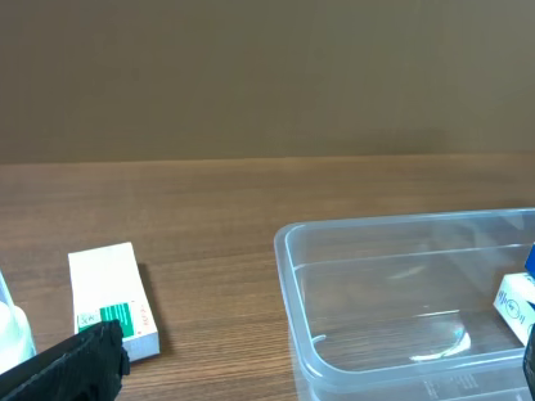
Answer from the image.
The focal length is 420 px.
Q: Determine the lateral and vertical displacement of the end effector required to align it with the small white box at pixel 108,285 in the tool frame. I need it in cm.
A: 16.9 cm left, then 13.2 cm down
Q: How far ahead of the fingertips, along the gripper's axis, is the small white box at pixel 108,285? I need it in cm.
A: 18.6 cm
